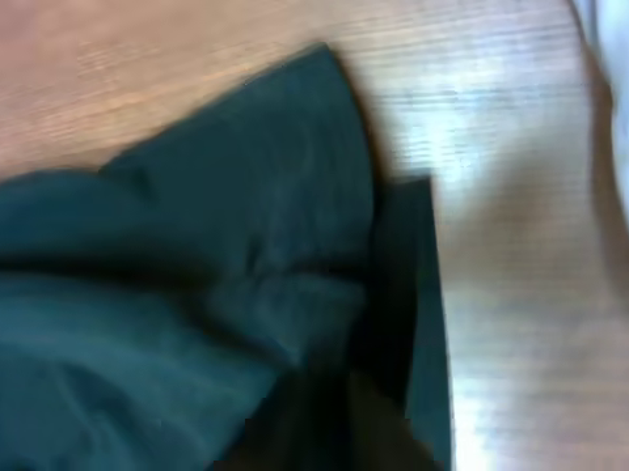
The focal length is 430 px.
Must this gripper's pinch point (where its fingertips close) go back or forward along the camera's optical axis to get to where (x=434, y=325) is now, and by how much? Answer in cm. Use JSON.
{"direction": "forward", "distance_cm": 10.4}

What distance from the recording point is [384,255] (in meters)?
0.201

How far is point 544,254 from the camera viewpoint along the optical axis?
177mm

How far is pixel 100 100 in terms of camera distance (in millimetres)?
258

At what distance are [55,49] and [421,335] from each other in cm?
27.4

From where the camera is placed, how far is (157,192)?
0.816ft

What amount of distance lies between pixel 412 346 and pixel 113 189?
0.643ft

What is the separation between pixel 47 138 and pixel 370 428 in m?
0.299

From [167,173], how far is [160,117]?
1.27 inches

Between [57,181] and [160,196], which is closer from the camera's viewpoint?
[160,196]

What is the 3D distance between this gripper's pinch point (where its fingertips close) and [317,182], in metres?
0.127

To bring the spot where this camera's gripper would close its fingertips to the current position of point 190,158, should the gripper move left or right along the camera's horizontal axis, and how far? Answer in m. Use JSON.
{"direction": "left", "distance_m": 0.070}

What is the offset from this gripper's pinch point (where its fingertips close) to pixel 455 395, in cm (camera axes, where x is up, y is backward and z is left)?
(-4.3, -10.9, -6.6)

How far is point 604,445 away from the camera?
0.596 feet

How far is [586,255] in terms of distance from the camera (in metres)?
0.171

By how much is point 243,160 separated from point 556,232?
0.151m

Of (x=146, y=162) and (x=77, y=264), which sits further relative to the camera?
(x=77, y=264)

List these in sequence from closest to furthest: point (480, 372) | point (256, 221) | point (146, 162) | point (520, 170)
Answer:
point (520, 170) < point (480, 372) < point (256, 221) < point (146, 162)

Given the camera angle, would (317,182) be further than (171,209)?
No

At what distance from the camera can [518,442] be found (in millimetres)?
196

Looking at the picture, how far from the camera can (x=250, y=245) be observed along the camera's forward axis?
0.760ft

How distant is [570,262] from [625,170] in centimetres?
5.3

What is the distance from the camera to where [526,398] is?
191mm

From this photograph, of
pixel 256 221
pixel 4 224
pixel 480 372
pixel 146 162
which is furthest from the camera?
pixel 4 224

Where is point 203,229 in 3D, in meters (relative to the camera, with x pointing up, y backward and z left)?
(0.003, -0.242, 0.062)

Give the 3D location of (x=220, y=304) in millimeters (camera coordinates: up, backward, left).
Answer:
(-39, -242, 53)

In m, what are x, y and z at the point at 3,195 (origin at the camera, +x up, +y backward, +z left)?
(0.028, -0.303, 0.220)
